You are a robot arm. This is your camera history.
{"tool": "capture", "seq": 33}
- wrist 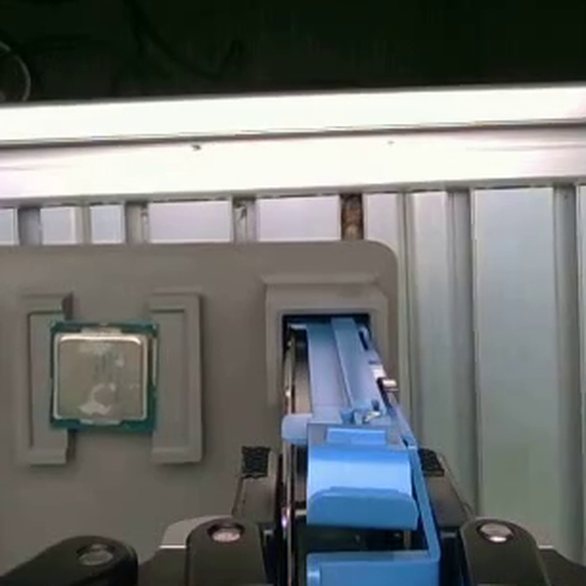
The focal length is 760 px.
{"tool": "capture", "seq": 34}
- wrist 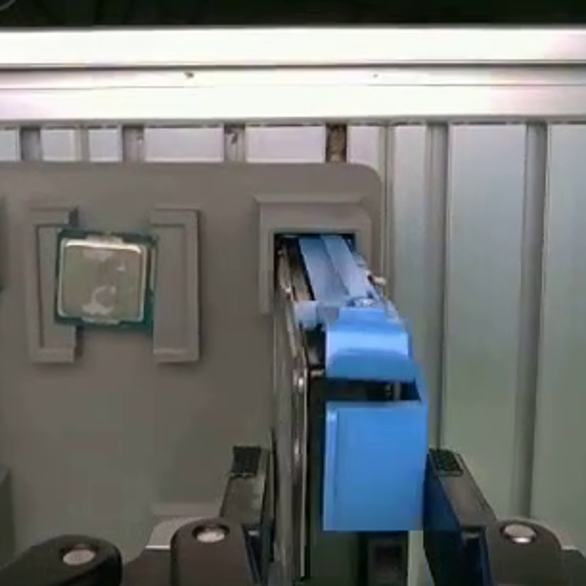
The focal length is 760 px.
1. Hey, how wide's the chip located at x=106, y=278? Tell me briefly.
3.6 centimetres wide.
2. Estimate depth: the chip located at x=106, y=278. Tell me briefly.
Roughly 28.5 centimetres from the viewpoint.
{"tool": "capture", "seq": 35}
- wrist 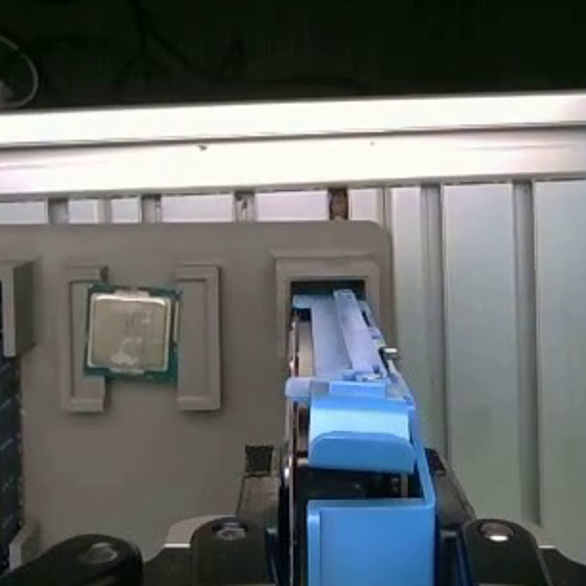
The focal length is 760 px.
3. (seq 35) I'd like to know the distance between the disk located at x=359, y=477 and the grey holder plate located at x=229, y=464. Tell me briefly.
Roughly 20.1 centimetres in a straight line.
